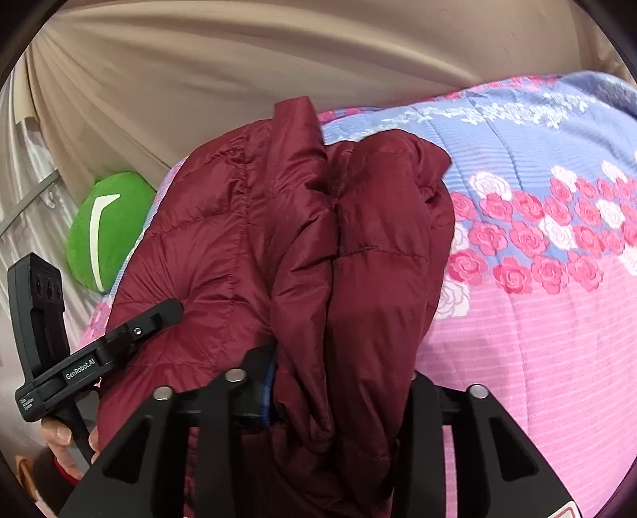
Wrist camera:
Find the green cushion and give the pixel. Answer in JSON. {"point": [107, 231]}
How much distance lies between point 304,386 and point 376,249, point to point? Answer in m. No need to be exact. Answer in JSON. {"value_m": 0.05}
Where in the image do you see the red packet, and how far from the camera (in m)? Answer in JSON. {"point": null, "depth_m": null}
